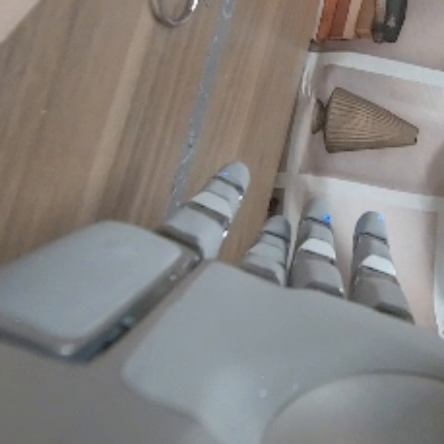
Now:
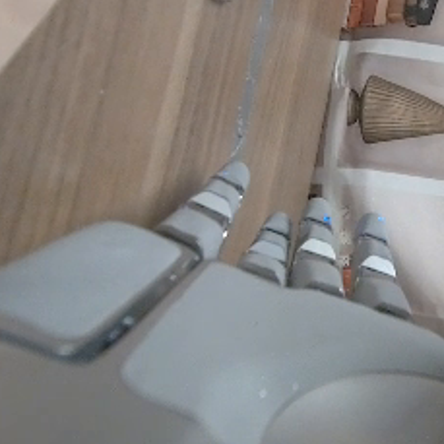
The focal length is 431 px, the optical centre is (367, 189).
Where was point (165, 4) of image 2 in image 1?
[112, 32]
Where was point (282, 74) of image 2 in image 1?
[240, 87]
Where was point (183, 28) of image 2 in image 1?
[130, 52]
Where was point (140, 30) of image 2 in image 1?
[85, 56]
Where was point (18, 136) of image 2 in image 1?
out of view
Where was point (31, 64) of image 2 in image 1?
out of view
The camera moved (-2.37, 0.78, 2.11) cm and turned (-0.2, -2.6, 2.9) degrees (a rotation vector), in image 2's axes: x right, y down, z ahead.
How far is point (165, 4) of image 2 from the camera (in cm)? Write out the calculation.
In image 1: (112, 32)
Lens distortion: small, but non-square pixels can throw off triangulation
Depth ~ 15.3 cm
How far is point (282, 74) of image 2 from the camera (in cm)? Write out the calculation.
In image 1: (240, 87)
Lens distortion: small, but non-square pixels can throw off triangulation
Depth ~ 30.9 cm
